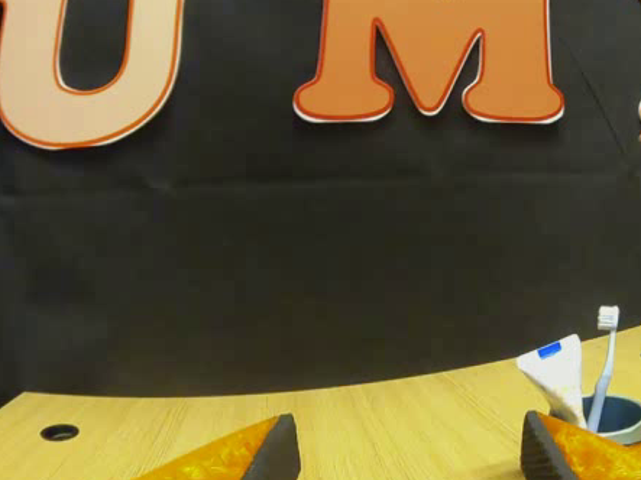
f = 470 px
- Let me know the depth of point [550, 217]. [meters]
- 0.619 meters
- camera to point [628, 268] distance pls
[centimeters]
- 65.4 centimeters
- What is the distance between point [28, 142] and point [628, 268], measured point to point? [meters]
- 0.942 meters
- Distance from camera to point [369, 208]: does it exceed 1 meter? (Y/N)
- N
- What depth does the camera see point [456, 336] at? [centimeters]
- 64.2 centimeters
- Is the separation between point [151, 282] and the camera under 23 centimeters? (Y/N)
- N
